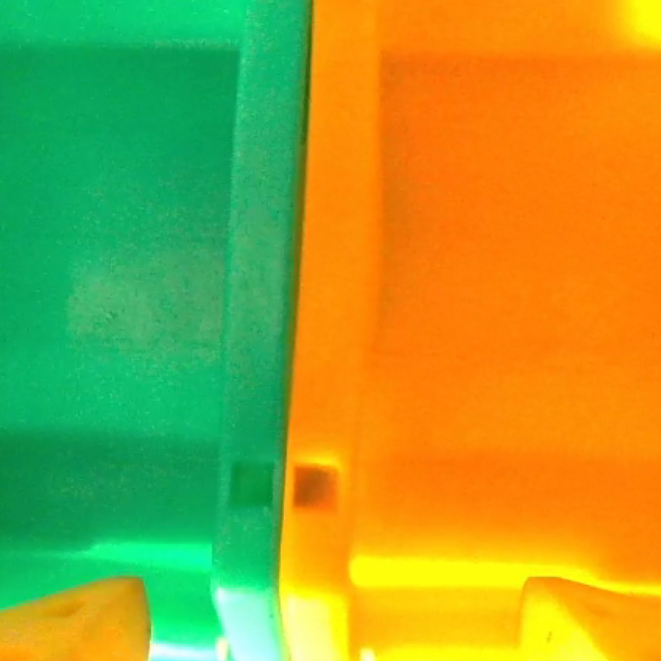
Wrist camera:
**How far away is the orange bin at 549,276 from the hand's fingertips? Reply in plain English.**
The Euclidean distance from the gripper fingertips to the orange bin at 549,276 is 11.0 cm.

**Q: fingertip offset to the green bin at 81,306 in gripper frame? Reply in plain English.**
To touch the green bin at 81,306, the robot must shift its gripper 7.0 cm left, 1.5 cm up and 9.5 cm forward.

